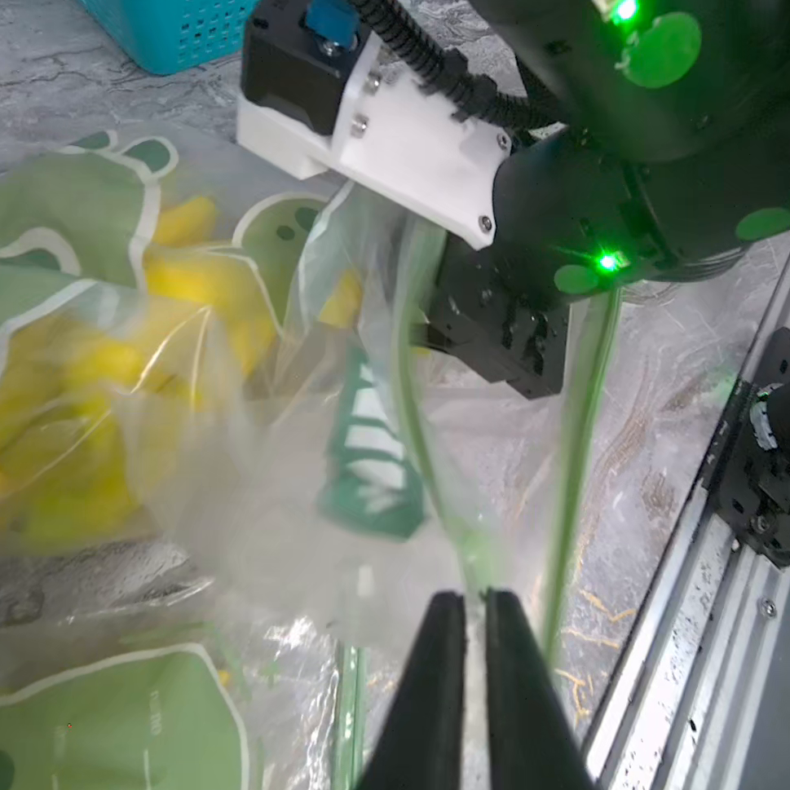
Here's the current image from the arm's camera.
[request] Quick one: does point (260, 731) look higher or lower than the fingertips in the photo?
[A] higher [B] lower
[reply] B
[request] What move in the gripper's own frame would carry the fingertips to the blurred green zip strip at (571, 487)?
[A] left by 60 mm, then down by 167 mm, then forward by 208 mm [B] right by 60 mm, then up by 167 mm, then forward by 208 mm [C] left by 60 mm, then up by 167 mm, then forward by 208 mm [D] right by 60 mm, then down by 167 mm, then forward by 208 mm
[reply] D
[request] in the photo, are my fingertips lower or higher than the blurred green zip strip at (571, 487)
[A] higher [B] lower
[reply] B
